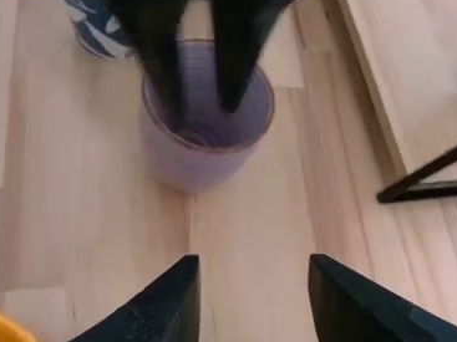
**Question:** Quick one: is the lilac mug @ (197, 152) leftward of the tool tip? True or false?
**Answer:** true

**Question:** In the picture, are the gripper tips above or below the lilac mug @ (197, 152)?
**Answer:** below

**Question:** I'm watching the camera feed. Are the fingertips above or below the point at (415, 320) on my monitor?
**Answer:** above

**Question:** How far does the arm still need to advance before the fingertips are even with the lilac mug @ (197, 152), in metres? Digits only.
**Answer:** 0.145

